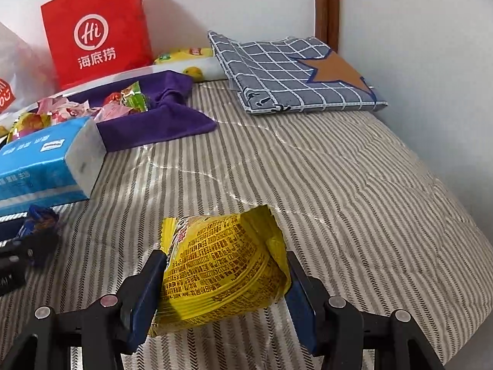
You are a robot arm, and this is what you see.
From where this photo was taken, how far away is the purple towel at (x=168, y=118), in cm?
Approximately 25.9 cm.
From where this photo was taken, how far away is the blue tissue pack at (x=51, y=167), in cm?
Approximately 16.6 cm.
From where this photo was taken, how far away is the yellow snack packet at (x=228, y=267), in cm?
Approximately 8.7 cm.
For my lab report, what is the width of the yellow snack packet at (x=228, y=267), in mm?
52 mm or so.
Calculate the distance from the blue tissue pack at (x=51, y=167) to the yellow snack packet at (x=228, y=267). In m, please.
About 0.180 m apart.
